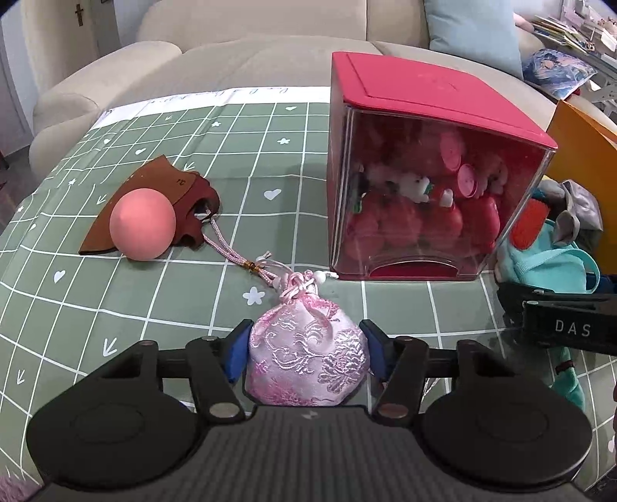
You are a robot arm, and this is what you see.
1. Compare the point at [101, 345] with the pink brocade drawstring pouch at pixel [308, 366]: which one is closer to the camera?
the pink brocade drawstring pouch at pixel [308, 366]
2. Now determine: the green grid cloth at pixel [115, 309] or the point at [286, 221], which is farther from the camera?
The point at [286, 221].
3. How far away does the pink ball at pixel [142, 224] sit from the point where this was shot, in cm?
The pink ball at pixel [142, 224] sits about 16.5 centimetres away.
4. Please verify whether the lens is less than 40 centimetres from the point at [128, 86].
no
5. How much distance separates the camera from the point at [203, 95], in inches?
Maybe 16.0 inches.
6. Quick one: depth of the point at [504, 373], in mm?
Roughly 70 millimetres.
